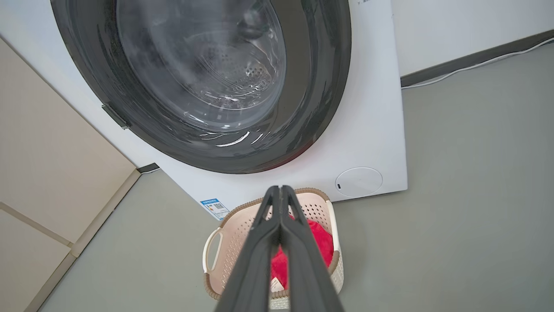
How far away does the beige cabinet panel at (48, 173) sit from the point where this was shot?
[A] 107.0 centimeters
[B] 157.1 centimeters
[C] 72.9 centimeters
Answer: [A]
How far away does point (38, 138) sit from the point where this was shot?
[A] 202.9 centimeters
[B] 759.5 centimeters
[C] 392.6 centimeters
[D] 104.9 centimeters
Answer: [D]
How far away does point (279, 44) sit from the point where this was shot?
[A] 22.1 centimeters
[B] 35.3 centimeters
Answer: [B]
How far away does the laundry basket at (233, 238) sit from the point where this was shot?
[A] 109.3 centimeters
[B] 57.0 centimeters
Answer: [B]
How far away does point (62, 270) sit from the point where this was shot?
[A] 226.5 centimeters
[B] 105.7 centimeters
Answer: [B]
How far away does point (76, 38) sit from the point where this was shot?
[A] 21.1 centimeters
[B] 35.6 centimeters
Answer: [B]
